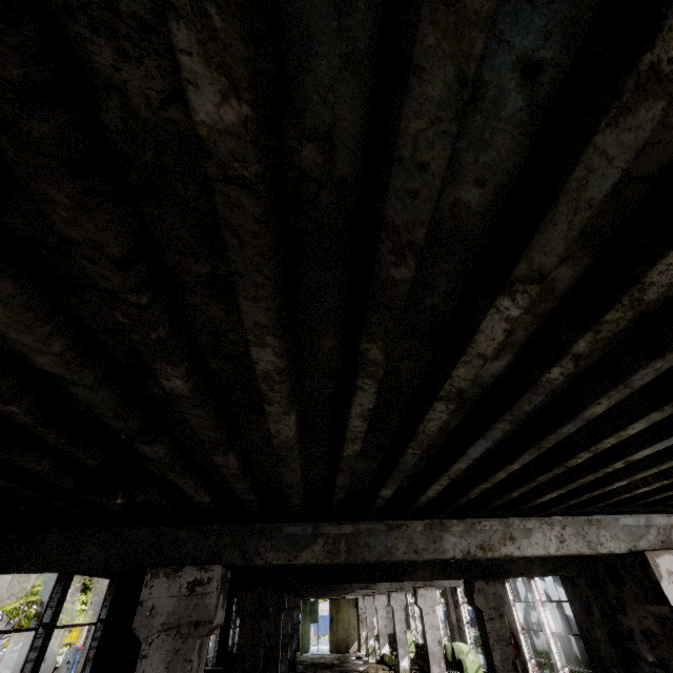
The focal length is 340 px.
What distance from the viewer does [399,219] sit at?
107 centimetres

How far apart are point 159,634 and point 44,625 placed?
13.8 ft

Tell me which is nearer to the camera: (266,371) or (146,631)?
(266,371)

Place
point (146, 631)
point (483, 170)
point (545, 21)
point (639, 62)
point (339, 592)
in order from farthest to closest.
point (339, 592), point (146, 631), point (483, 170), point (545, 21), point (639, 62)

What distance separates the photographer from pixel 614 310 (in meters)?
1.46

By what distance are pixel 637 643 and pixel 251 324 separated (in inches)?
476

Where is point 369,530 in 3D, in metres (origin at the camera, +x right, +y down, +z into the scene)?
(0.41, 2.41, 4.19)

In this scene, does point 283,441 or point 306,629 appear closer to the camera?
point 283,441

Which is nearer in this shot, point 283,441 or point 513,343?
point 513,343

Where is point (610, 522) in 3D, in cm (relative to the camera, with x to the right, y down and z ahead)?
(356, 242, 438)

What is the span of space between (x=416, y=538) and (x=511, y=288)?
3.97m

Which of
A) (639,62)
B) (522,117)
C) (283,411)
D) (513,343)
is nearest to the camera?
(639,62)

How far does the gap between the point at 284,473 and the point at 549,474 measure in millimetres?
2664

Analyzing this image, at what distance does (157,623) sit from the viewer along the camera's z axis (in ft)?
11.6

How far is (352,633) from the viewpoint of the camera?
31109mm

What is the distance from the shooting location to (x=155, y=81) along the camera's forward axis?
0.91m

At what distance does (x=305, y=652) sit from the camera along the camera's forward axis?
30.6 m

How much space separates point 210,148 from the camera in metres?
0.89

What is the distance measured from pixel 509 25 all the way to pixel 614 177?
1.69 ft

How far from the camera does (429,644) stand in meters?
12.6

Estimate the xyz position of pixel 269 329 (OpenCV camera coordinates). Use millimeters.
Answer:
(-294, -30, 1482)

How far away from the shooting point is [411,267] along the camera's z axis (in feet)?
4.04

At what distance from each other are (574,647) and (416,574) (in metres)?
24.3
